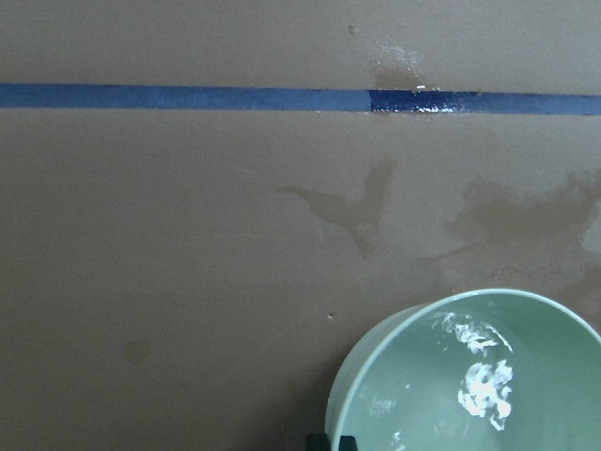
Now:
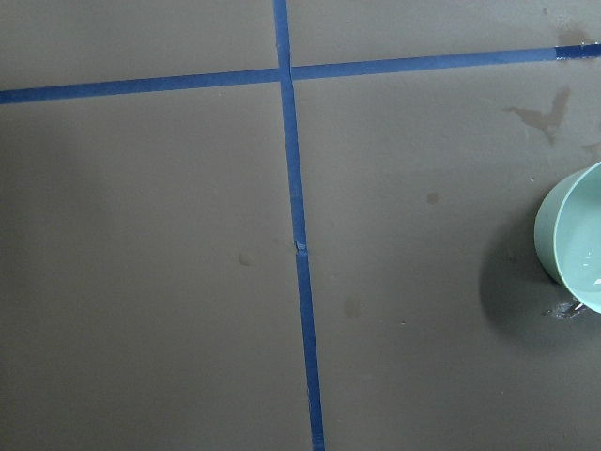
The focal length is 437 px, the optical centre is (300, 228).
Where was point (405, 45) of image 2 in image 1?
[90, 61]
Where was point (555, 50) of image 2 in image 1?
[369, 94]
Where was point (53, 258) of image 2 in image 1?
out of view
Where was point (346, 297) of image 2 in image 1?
out of view
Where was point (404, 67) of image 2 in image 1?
[86, 100]
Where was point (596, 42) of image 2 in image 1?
[438, 88]
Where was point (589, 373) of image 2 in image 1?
out of view
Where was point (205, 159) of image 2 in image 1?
out of view
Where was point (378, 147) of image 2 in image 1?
[25, 249]
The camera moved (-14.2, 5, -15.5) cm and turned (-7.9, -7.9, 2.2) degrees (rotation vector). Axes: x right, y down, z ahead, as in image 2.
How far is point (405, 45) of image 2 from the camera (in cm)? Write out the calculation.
Match in image 1: (90, 61)
Lens distortion: small
With the camera's turn undone = (90, 61) rotated by (7.9, 7.9, -2.2) degrees = (142, 7)
Shift in x = 142 − 405 = -263 px
Pixels from centre = 142 − 300 = -158 px
Depth = (focal length × move right − pixels from centre × move ahead) / shift = (437 × (-14.2) − (-158) × (-15.5)) / (-263) = (-6205.4 − 2449) / (-263) = -8654.4 / (-263) = 32.9 cm
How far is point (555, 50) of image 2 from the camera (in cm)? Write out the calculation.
Match in image 1: (369, 94)
Lens distortion: small
With the camera's turn undone = (369, 94) rotated by (7.9, 7.9, -2.2) degrees = (431, 15)
Shift in x = 431 − 555 = -124 px
Pixels from centre = 431 − 300 = 131 px
Depth = (focal length × move right − pixels from centre × move ahead) / shift = (437 × (-14.2) − 131 × (-15.5)) / (-124) = (-6205.4 − (-2030.5)) / (-124) = -4174.9 / (-124) = 33.7 cm
